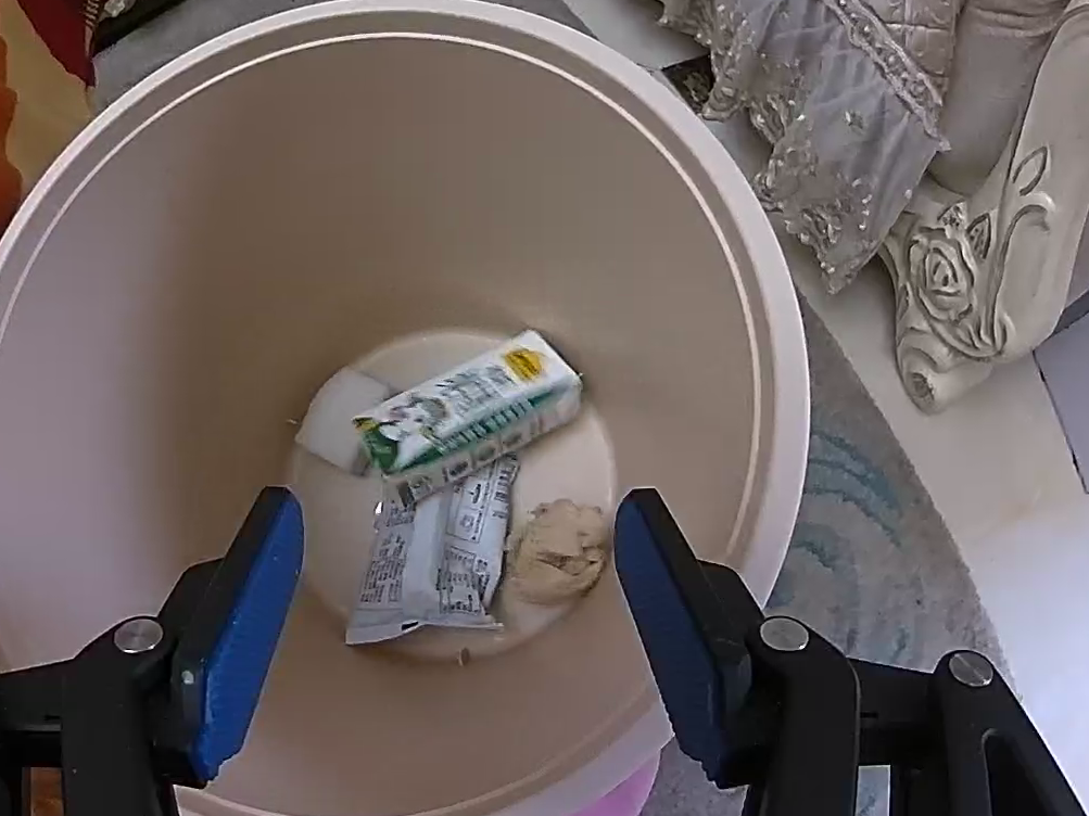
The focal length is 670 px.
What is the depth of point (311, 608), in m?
0.36
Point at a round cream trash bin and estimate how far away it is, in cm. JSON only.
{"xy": [390, 185], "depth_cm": 28.5}
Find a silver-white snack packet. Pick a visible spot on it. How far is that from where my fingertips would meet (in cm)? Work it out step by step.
Where the fingertips would meet: pixel (454, 520), depth ≈ 12.9 cm
Silver-white snack packet: pixel (432, 571), depth ≈ 35.2 cm
Forward = object depth − fingertip depth = 35.2 − 12.9 = 22.3 cm
Right of the fingertips ≈ -1.0 cm
Down from the fingertips ≈ 9.2 cm
Straight-line distance = √(forward² + right² + down²) = √(22.3² + (-1.0)² + 9.2²) = 24.1 cm
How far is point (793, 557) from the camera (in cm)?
45.9
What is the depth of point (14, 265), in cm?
20.2
